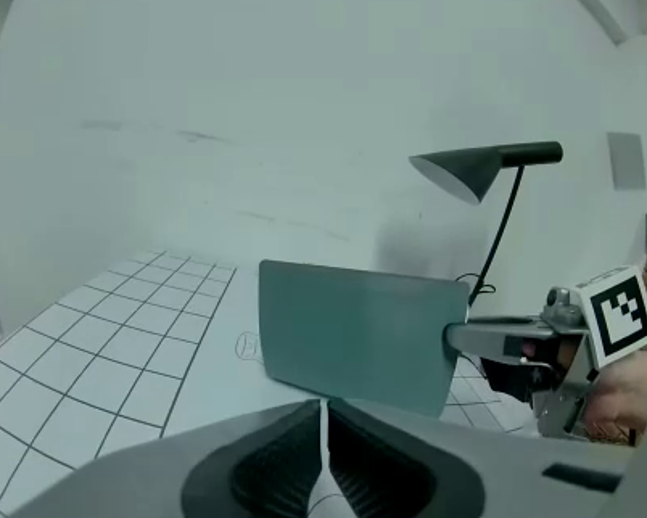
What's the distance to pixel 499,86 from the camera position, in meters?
The depth is 0.525 m.

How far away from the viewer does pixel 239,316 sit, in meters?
Somewhere near 0.409 m.

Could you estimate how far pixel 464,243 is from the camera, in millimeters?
It's about 654 mm away.

